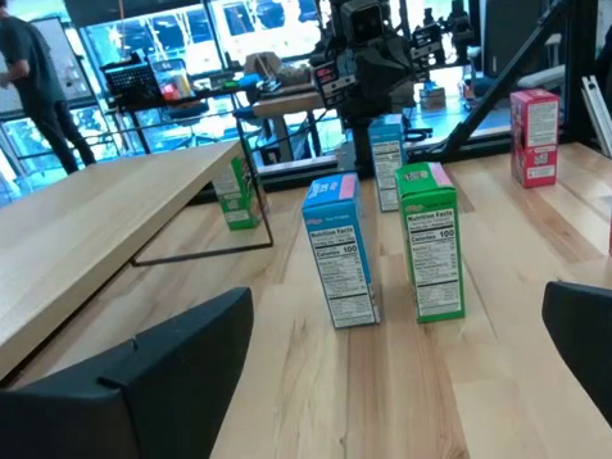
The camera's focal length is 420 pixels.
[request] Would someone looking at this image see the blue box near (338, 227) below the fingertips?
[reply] no
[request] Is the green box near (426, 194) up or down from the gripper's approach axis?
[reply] down
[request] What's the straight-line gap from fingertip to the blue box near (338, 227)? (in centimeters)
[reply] 23.8 centimetres
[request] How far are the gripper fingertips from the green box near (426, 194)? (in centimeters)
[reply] 22.6 centimetres
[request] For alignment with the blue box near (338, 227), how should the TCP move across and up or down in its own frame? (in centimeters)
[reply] 2.7 centimetres to the left; 5.8 centimetres down
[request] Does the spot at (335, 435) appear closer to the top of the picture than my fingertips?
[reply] no
